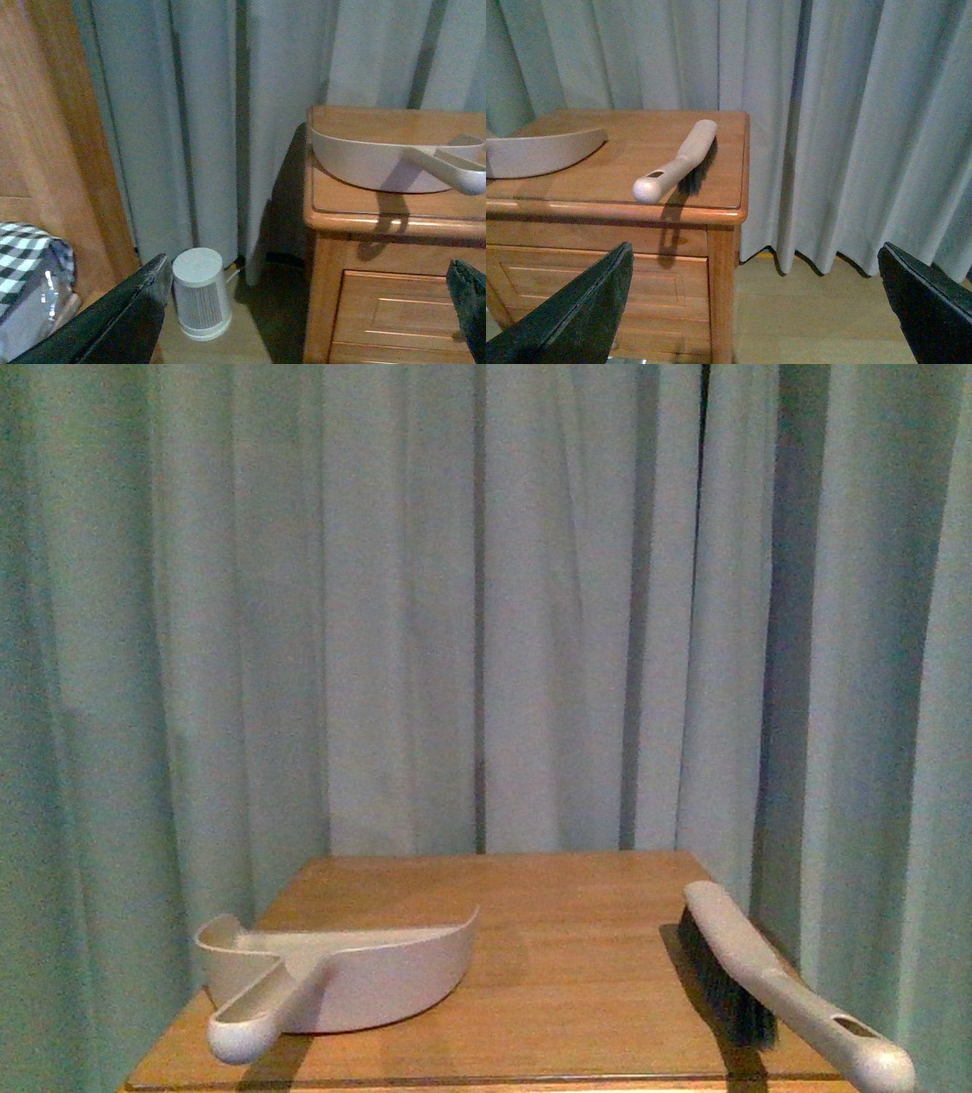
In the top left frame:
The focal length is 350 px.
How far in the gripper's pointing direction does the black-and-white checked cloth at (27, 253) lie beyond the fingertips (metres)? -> 0.168 metres
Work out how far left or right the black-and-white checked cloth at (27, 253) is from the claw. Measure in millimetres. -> left by 236 millimetres
